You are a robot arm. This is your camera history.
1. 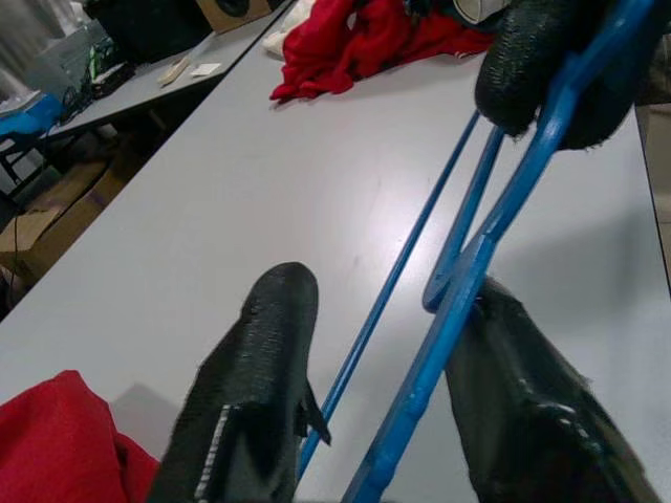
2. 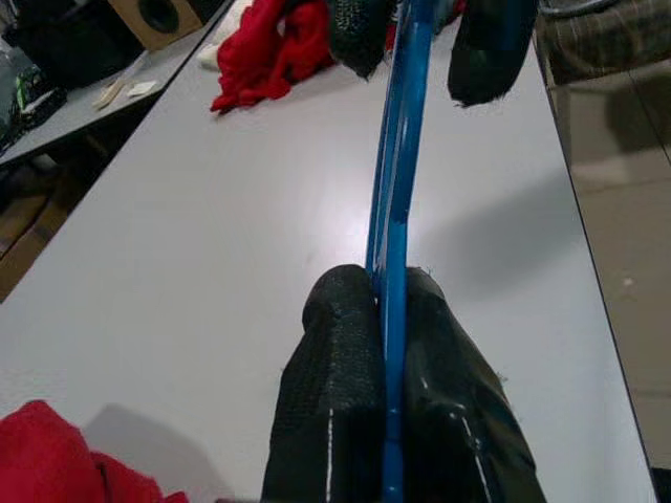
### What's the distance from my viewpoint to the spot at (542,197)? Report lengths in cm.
29.5

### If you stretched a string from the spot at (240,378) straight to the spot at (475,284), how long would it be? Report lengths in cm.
17.7

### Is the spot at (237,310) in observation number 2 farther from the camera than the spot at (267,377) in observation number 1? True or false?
true

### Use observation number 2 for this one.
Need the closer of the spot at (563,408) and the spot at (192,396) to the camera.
spot at (563,408)

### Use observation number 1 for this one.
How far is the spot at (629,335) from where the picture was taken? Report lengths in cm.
22.4

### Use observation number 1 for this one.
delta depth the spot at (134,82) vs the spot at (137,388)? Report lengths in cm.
83.8

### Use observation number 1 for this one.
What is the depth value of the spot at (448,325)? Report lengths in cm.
7.1

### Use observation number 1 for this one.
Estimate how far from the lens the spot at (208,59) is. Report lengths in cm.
97.1

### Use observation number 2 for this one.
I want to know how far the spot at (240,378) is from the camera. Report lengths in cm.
30.6

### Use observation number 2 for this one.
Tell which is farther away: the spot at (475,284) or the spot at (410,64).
spot at (475,284)

